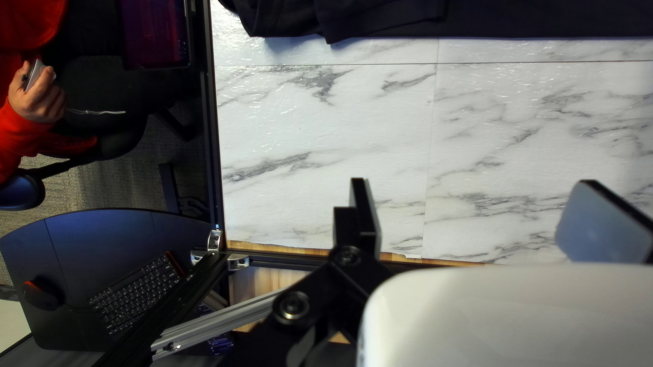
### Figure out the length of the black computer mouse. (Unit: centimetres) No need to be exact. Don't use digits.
Ten centimetres.

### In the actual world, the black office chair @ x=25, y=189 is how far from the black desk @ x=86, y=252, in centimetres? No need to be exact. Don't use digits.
Nineteen centimetres.

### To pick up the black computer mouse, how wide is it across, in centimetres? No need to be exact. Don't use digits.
Seven centimetres.

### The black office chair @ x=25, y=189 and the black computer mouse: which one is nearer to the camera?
The black office chair.

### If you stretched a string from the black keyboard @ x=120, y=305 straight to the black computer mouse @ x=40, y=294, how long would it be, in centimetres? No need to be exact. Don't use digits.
Twenty-three centimetres.

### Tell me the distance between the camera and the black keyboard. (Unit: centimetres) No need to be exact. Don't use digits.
Eighty-eight centimetres.

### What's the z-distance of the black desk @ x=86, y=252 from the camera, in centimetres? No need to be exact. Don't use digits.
Eighty-eight centimetres.

